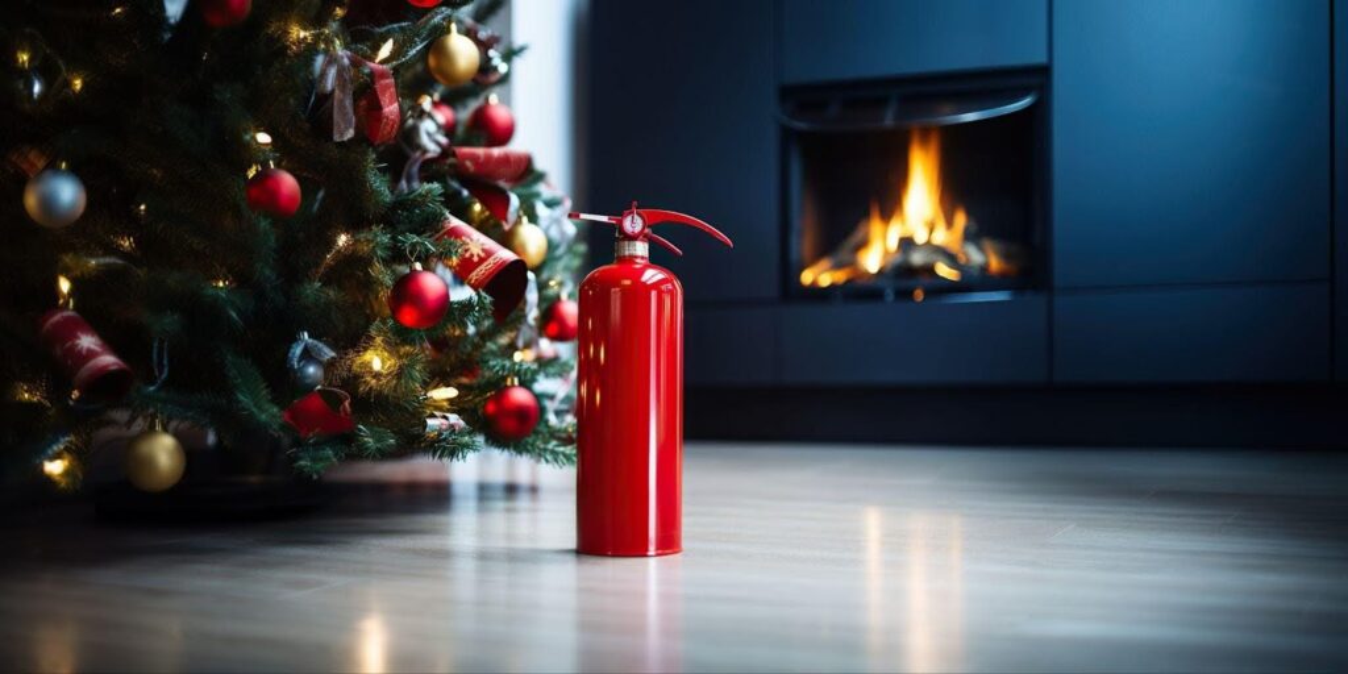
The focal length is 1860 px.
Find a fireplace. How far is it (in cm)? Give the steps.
Pixel: (916, 186)
Edges: (785, 211), (1044, 165)
Size in pixels = sqrt((1044 - 785)^2 + (211 - 165)^2) = 263 px
True size: about 58.3 cm
Distance = focal length * true size / size in pixels = 1860 * 58.3 / 263 = 412.3 cm
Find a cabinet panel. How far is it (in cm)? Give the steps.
Pixel: (1193, 335)
Edges: (1053, 337), (1328, 332)
Size in pixels = sqrt((1328 - 1053)^2 + (337 - 332)^2) = 275 px
True size: about 56.7 cm
Distance = focal length * true size / size in pixels = 1860 * 56.7 / 275 = 383.5 cm
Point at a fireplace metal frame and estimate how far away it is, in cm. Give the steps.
Pixel: (899, 116)
Edges: (781, 183), (1048, 141)
Size in pixels = sqrt((1048 - 781)^2 + (183 - 141)^2) = 270 px
True size: about 58.9 cm
Distance = focal length * true size / size in pixels = 1860 * 58.9 / 270 = 405.8 cm
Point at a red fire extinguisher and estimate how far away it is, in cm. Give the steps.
Pixel: (629, 395)
Edges: (624, 554), (635, 204)
Size in pixels = sqrt((635 - 624)^2 + (554 - 204)^2) = 350 px
True size: about 46.4 cm
Distance = focal length * true size / size in pixels = 1860 * 46.4 / 350 = 246.6 cm
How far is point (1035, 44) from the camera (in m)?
3.950
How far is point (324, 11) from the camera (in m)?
2.715
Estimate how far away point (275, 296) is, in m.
2.666
